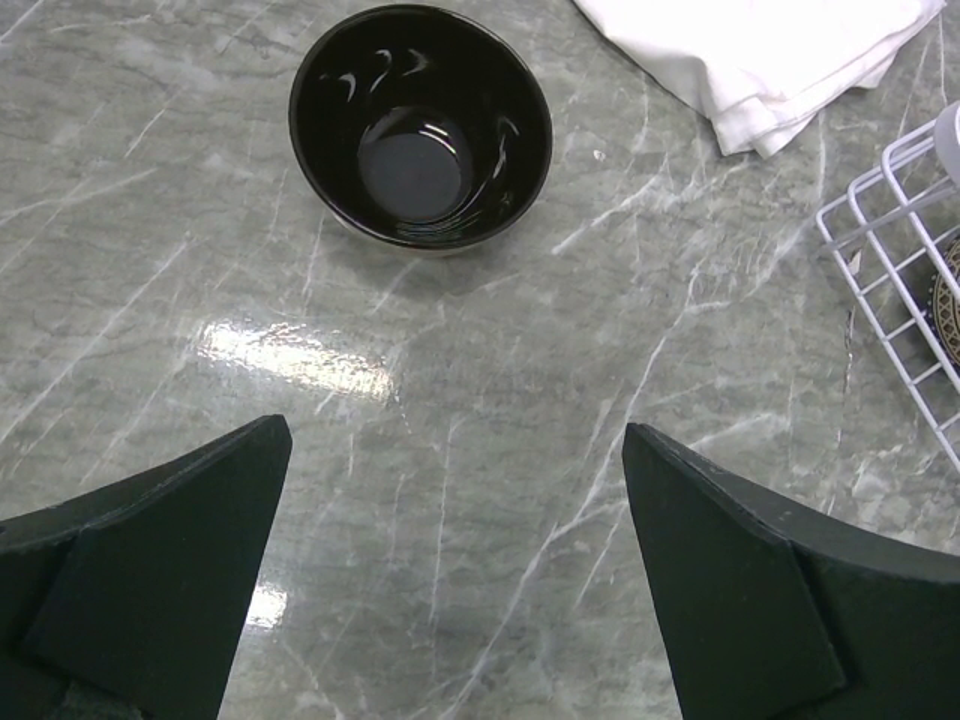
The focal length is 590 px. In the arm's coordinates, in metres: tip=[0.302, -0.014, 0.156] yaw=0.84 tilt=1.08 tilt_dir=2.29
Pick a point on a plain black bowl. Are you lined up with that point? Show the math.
Plain black bowl: at (422, 126)
Spot straight below the gripper: (399, 452)
Gap right in the picture ≈ 0.003 m
Gap up in the picture ≈ 0.163 m
Picture right, in the arm's axes = (cos(yaw), sin(yaw)) = (cos(0.84), sin(0.84)) = (0.667, 0.745)
Picture up, in the arm's axes = (-sin(yaw), cos(yaw)) = (-0.745, 0.667)
Move = gap right × picture right + gap up × picture up = 0.003 × (0.667, 0.745) + 0.163 × (-0.745, 0.667) = (-0.119, 0.111) m
Goal = tip + move = (0.302, -0.014) + (-0.119, 0.111) = (0.183, 0.097) m
Length of the move = √((-0.119)² + 0.111²) = 0.163 m
Lined up (within 0.02 m)? 0.163 ≥ 0.02, so no
